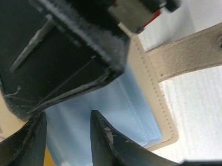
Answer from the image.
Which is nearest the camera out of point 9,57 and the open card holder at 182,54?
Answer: point 9,57
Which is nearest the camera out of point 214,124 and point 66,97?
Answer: point 66,97
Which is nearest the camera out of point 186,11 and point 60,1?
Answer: point 60,1
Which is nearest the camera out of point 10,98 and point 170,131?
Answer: point 10,98
